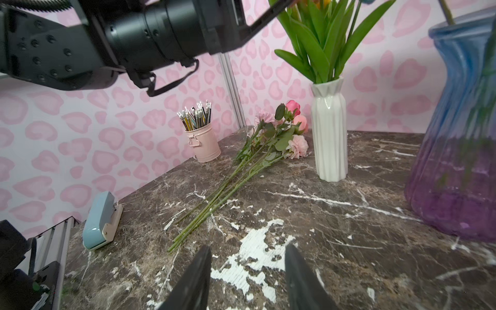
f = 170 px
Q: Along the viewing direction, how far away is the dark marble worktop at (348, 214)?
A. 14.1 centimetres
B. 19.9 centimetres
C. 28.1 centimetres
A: C
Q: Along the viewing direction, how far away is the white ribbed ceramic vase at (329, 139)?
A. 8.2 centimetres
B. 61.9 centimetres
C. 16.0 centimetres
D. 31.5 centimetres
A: D
